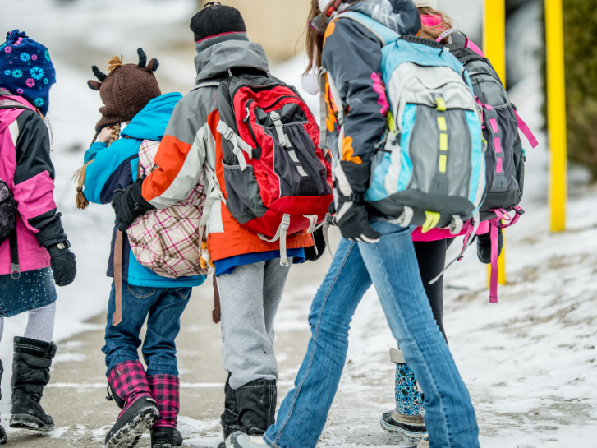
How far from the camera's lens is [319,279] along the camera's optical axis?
48.4 feet

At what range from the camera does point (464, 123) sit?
4.07 metres

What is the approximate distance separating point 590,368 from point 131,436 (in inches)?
120

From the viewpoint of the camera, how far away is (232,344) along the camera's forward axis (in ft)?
17.0

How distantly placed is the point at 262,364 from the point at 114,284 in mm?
872

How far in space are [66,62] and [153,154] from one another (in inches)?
500

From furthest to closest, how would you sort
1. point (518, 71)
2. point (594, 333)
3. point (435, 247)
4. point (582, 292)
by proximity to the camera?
point (518, 71) > point (582, 292) > point (594, 333) > point (435, 247)

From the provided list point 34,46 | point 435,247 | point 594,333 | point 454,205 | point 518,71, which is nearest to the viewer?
point 454,205

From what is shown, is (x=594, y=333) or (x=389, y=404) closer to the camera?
(x=389, y=404)

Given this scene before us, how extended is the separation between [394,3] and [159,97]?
1.66 m

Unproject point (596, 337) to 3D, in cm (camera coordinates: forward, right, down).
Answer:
(815, 183, 70)

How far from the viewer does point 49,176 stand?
232 inches

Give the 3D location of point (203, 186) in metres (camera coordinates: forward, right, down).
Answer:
(5.59, -0.40, -0.16)

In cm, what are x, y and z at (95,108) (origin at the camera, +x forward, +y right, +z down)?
(1398, -212, -120)

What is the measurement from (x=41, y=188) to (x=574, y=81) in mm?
13970

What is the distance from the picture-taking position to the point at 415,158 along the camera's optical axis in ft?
13.0

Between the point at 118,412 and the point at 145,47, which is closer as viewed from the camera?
the point at 118,412

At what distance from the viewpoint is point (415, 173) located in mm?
3951

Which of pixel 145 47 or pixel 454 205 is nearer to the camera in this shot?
pixel 454 205

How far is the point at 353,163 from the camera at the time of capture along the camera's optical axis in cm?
404

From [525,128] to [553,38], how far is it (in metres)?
8.53

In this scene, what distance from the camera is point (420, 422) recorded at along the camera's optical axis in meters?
5.48

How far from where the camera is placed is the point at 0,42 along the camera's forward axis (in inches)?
658
